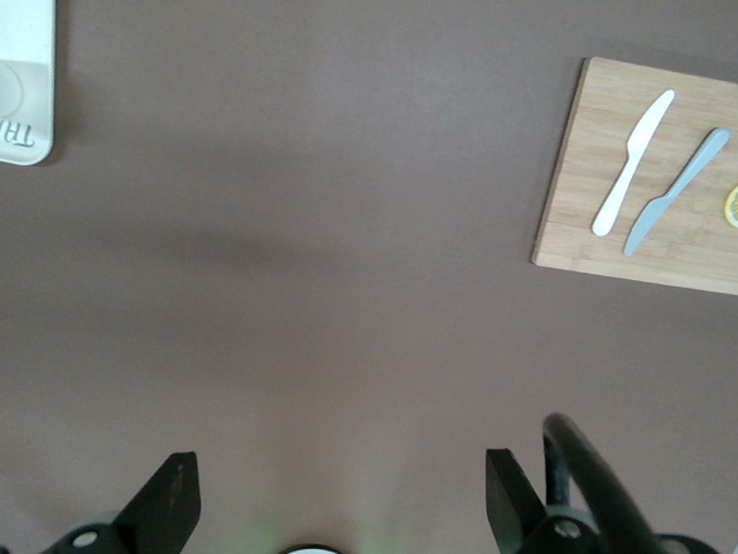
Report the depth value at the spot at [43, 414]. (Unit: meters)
About 0.637 meters
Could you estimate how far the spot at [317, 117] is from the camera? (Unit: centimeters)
About 54.0 centimeters
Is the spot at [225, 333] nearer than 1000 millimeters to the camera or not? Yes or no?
Yes
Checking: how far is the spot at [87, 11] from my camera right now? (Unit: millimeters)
About 498 millimeters
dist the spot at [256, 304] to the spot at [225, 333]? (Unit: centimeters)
About 5.7 centimeters
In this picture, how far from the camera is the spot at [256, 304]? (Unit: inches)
About 23.8 inches
